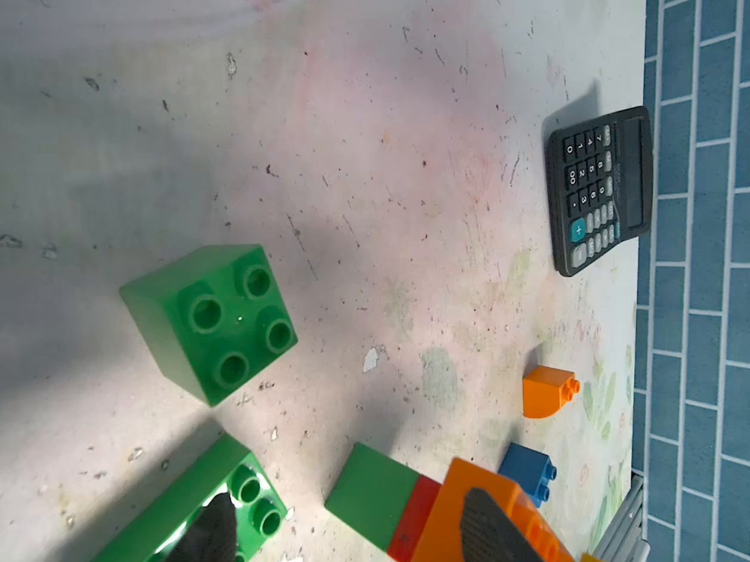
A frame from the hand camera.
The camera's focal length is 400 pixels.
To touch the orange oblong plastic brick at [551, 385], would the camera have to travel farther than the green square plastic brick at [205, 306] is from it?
Yes
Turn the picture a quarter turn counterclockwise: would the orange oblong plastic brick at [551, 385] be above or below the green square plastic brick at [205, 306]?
Above
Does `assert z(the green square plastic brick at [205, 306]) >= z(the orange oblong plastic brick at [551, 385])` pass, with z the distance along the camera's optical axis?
No
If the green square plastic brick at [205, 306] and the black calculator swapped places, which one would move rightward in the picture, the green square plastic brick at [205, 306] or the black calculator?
The green square plastic brick
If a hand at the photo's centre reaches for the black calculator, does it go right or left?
Right
